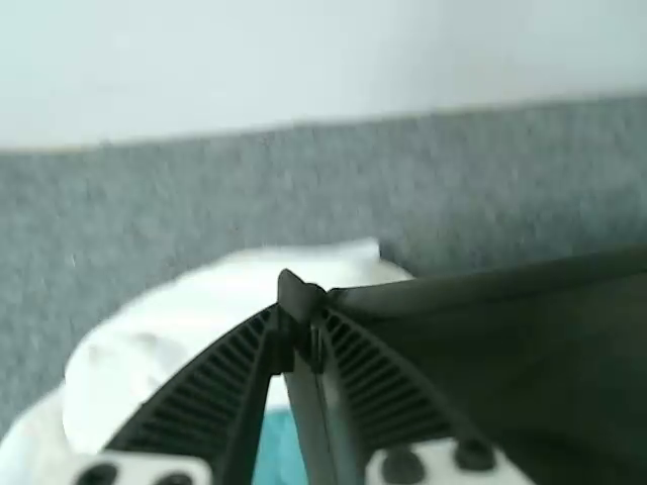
Query: quick q: pixel 370,192 farther from cam than pixel 359,406?
Result: yep
Query: depth of pixel 136,268
Measure in inches. No need to be exact.
Result: It's about 14 inches away.
Query: Let me know the depth of pixel 49,352. Measure in inches. No need to be exact.
Result: Approximately 13 inches.
Query: How far does the camera sit from pixel 505,174 in inches? No need to be exact.
Result: Looks like 13 inches.
Query: Is pixel 199,268 set back farther from the camera than pixel 145,140?
Result: nope
